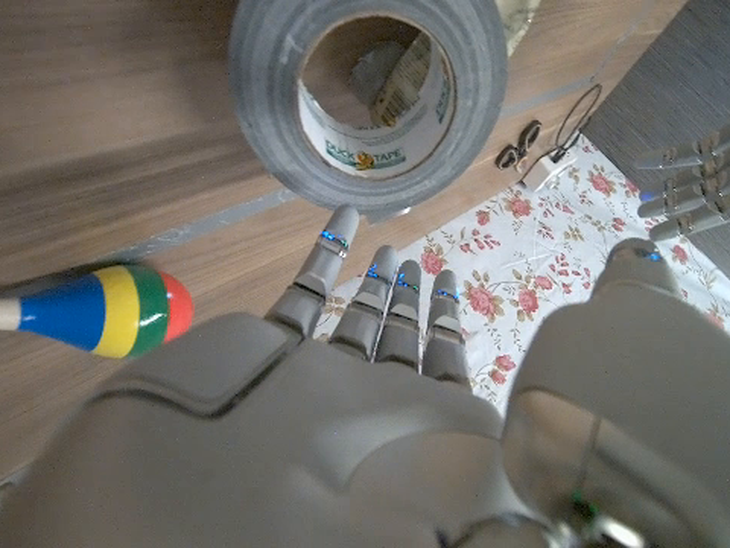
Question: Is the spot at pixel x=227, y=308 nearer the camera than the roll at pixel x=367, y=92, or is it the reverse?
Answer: The roll at pixel x=367, y=92

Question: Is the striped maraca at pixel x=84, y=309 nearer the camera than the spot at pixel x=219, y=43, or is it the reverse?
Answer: The spot at pixel x=219, y=43

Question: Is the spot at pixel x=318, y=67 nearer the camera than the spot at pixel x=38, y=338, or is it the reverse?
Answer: The spot at pixel x=318, y=67

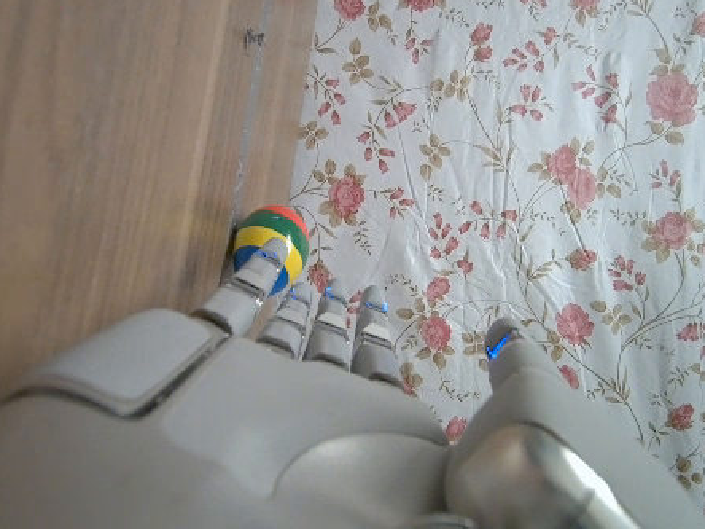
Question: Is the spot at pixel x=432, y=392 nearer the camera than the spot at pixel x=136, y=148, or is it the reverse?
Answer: The spot at pixel x=136, y=148

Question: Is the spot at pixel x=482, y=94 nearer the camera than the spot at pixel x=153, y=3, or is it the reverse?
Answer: The spot at pixel x=153, y=3

